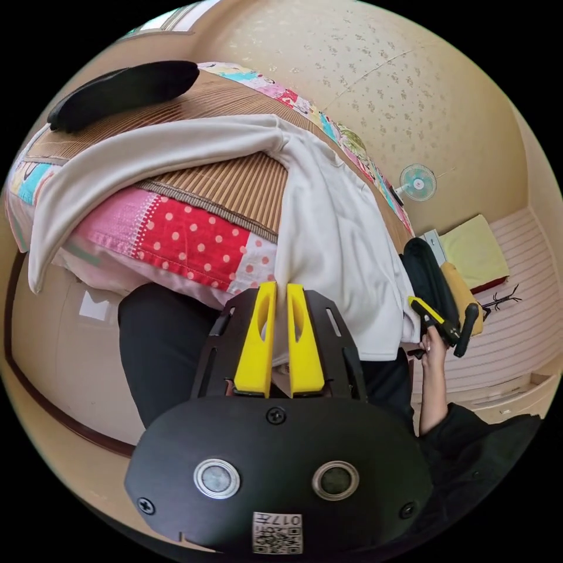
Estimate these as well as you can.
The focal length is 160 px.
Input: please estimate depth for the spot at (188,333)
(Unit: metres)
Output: 0.202m.
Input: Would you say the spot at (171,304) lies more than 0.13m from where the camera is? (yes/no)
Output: Yes.
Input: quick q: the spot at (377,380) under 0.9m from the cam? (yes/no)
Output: Yes.
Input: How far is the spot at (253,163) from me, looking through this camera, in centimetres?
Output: 26.1cm.
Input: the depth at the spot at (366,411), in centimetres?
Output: 4.6cm.
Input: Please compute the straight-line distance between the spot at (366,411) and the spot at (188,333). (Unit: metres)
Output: 0.226m.
